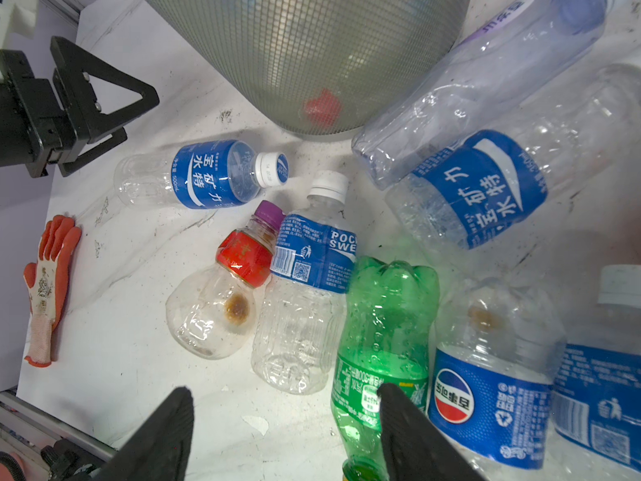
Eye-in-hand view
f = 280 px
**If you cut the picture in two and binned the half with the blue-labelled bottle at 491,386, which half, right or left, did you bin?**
right

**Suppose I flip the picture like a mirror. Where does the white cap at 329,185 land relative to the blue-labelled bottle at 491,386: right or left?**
right

